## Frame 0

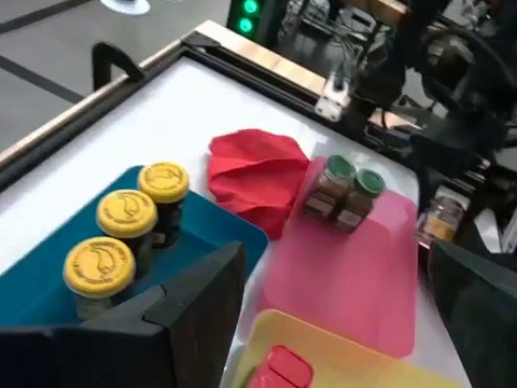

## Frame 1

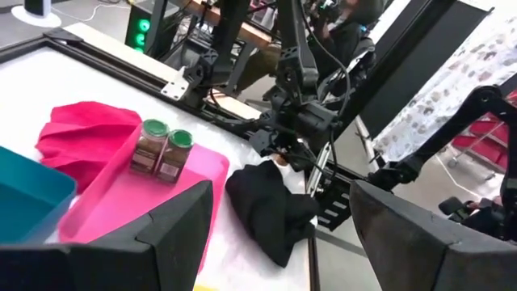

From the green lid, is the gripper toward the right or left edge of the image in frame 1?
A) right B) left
A) right
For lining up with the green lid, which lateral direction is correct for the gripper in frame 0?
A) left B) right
B) right
